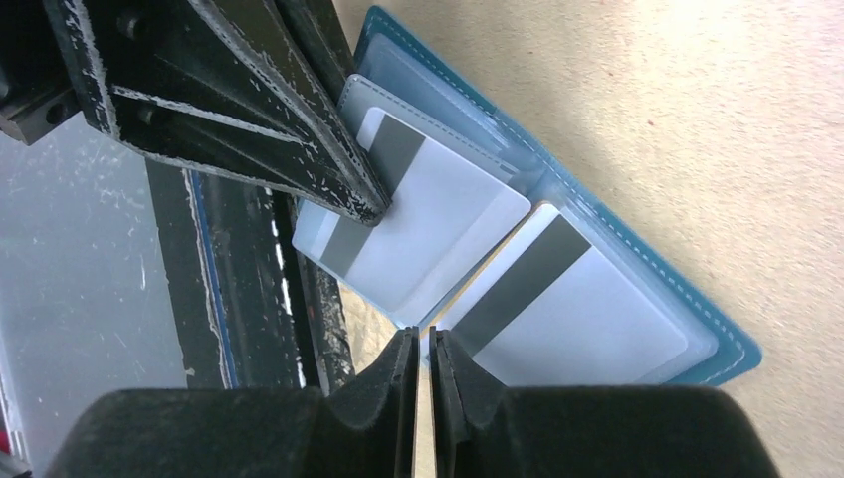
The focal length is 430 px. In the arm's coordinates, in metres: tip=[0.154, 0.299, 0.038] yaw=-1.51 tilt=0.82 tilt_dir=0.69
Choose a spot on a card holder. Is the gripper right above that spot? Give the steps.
Card holder: pixel (420, 80)
Spot straight below the gripper: (464, 326)
Error right in the picture ≈ 0.001 m
Error up in the picture ≈ 0.088 m
Picture right, in the arm's axes = (cos(yaw), sin(yaw)) = (cos(-1.51), sin(-1.51)) = (0.061, -0.998)
Picture up, in the arm's axes = (-sin(yaw), cos(yaw)) = (0.998, 0.061)
Move = error right × picture right + error up × picture up = 0.001 × (0.061, -0.998) + 0.088 × (0.998, 0.061) = (0.088, 0.004) m
Goal = tip + move = (0.154, 0.299) + (0.088, 0.004) = (0.242, 0.303) m
Distance to move = √(0.088² + 0.004²) = 0.088 m
Lined up (within 0.02 m)? 0.088 ≥ 0.02, so no
